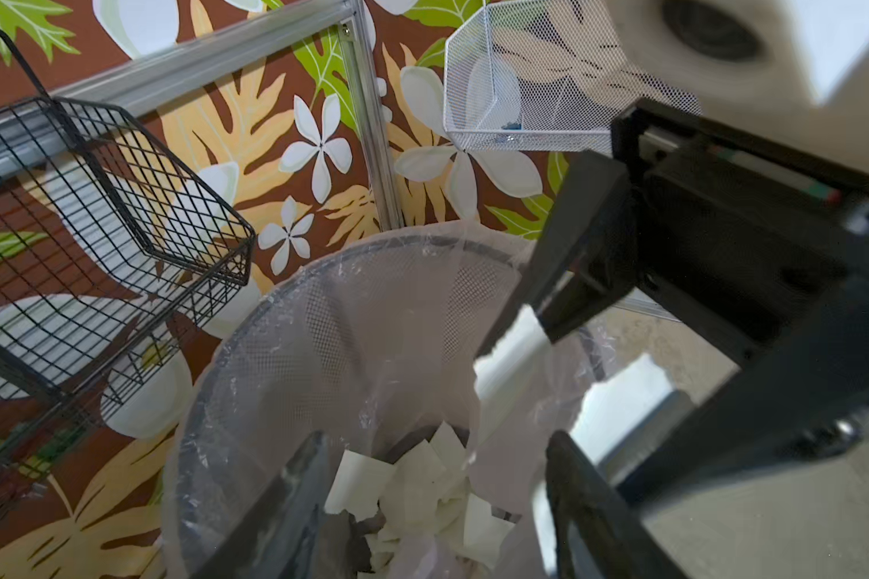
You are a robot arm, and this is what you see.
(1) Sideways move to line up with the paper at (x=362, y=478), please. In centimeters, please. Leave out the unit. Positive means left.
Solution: 6.8
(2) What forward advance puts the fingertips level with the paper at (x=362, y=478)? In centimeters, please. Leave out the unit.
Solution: 15.5
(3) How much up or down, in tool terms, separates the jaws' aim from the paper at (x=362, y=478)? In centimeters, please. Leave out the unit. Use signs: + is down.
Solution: 24.9
